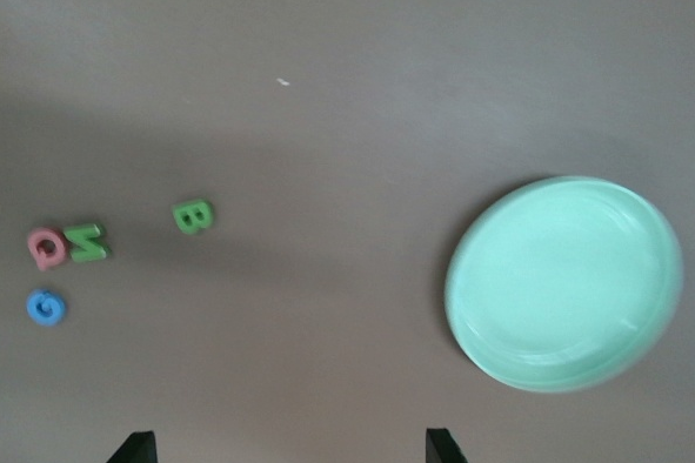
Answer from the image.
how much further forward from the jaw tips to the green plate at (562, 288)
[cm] The green plate at (562, 288): 25.3 cm.
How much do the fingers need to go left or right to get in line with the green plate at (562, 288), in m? For the green plate at (562, 288): 0.235 m right.
